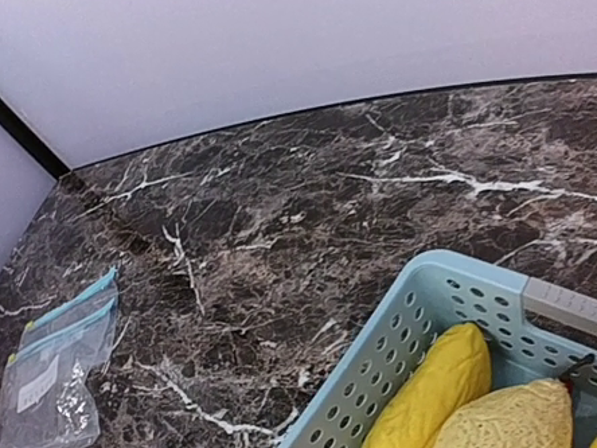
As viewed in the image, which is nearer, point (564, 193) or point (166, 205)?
point (564, 193)

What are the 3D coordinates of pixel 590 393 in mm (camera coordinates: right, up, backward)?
(170, -96, -217)

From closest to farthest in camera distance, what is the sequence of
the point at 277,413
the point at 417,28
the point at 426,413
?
the point at 426,413
the point at 277,413
the point at 417,28

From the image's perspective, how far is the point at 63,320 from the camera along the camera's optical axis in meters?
0.523

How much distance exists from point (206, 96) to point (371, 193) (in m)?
0.329

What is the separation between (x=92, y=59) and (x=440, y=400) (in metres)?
0.666

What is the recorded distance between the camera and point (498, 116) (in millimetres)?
403

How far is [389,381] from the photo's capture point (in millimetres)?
249

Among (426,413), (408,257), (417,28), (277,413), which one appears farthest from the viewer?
(417,28)

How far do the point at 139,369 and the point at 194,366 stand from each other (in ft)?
0.234

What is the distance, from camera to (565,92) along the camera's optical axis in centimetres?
38.3

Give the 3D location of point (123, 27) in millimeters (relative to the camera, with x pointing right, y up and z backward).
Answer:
(-242, 273, -568)

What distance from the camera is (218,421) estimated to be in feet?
1.090

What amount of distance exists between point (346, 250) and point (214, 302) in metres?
0.133

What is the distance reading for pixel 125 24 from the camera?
563 millimetres

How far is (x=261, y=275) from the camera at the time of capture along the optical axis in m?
0.413

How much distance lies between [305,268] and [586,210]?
23.4 cm

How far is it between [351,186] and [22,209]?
750mm

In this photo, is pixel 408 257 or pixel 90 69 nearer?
pixel 408 257

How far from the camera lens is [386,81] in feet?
1.694

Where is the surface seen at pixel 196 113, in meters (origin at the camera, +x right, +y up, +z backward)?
(-0.151, 0.165, -0.663)

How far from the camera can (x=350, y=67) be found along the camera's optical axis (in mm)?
519
